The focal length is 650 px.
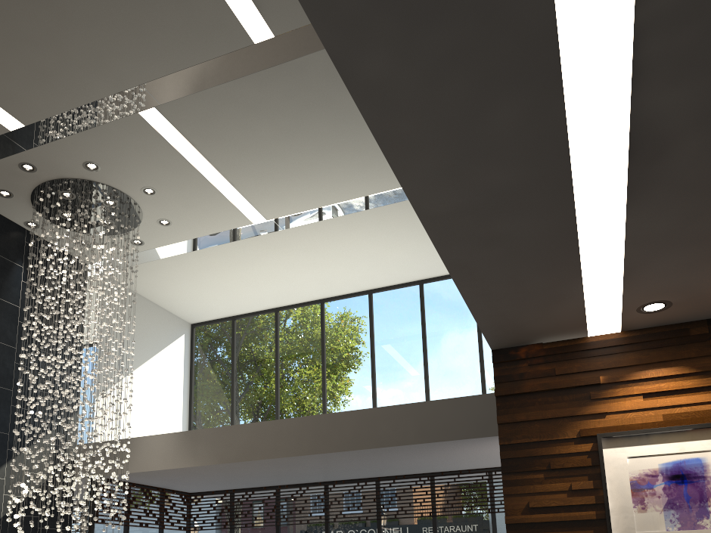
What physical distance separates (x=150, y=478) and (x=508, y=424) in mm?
6596

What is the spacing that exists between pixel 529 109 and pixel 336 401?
28.2 ft

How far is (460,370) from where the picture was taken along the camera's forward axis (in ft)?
32.6

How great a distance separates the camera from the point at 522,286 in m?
3.52

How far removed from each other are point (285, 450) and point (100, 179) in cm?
387

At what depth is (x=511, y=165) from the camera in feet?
8.43

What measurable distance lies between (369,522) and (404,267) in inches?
156

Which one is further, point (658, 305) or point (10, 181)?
point (10, 181)

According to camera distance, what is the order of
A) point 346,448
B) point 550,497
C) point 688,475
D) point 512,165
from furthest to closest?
point 346,448 → point 550,497 → point 688,475 → point 512,165

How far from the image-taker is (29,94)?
683 centimetres

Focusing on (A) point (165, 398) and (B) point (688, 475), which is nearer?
(B) point (688, 475)

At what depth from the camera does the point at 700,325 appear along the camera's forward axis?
402 cm

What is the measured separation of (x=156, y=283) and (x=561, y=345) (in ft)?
25.3

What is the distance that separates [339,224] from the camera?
9154 millimetres

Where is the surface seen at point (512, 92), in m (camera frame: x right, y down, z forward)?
(0.49, -0.52, 2.24)

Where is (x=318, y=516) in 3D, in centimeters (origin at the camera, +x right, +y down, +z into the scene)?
(-58, 386, 968)

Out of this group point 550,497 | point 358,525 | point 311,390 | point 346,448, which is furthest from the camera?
point 311,390

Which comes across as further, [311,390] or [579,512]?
[311,390]

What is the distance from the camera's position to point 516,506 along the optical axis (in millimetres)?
3927

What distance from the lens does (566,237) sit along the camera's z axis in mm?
3070

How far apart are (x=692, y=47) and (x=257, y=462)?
23.3 ft

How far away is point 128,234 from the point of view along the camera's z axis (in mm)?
8565

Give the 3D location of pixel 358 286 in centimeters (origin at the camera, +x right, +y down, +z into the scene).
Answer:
(6, 34, 1092)
